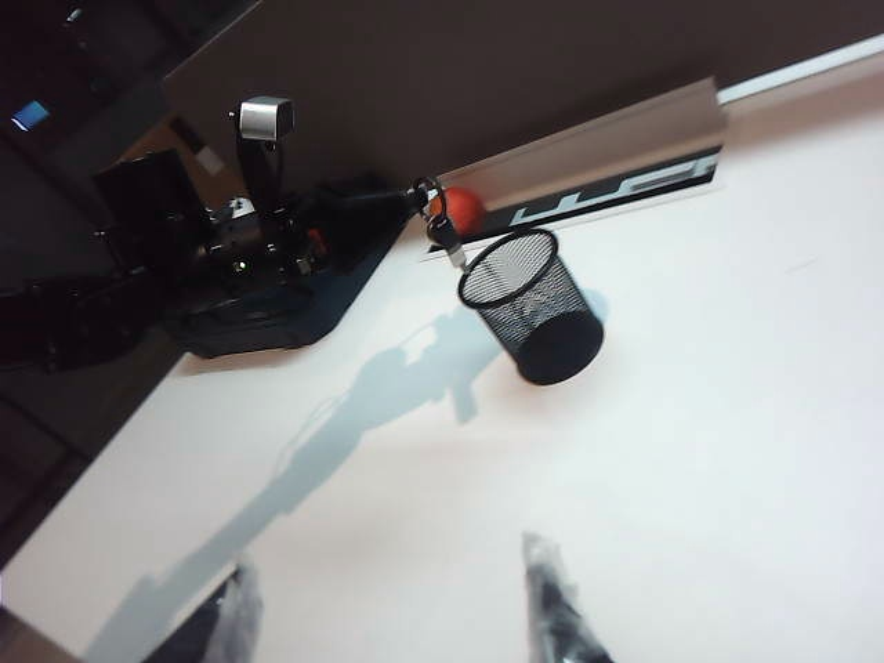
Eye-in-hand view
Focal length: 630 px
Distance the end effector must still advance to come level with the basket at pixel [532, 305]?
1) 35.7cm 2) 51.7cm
1

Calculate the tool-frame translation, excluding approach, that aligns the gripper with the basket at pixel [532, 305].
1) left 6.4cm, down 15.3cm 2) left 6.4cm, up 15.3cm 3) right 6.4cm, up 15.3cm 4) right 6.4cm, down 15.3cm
4

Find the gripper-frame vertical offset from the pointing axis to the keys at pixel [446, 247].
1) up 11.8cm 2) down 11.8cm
2

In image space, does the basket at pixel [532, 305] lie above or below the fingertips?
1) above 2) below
1

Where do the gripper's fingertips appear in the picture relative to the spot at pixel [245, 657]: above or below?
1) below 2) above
2

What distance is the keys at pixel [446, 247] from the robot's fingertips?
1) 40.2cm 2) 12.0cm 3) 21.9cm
1

